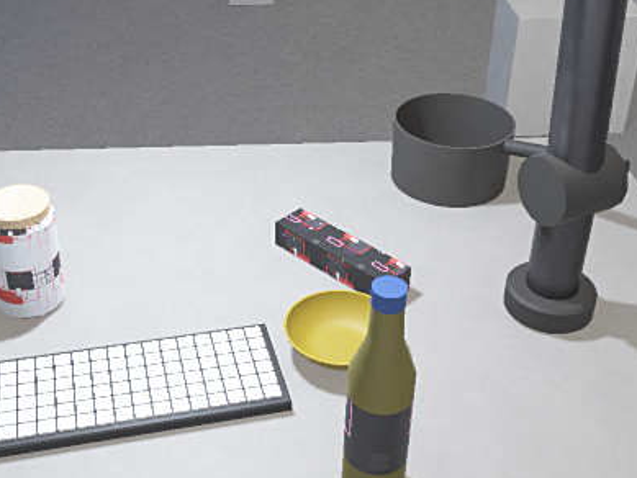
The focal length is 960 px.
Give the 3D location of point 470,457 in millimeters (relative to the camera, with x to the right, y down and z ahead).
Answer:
(149, 213, 968)

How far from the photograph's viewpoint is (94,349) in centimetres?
105.5

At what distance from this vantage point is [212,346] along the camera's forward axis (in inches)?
41.99

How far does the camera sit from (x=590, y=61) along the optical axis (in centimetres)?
96.3

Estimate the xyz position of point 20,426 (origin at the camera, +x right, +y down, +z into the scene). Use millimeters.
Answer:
(-294, 185, 954)

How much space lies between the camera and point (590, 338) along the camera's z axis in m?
1.12

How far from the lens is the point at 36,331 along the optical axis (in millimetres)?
1097

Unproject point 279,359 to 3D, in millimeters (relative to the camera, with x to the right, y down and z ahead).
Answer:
(-44, 132, 1074)

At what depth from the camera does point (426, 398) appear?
103.3 cm

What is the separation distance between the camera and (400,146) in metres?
1.34

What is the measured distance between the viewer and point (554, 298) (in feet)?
3.68

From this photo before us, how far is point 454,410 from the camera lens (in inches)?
40.18
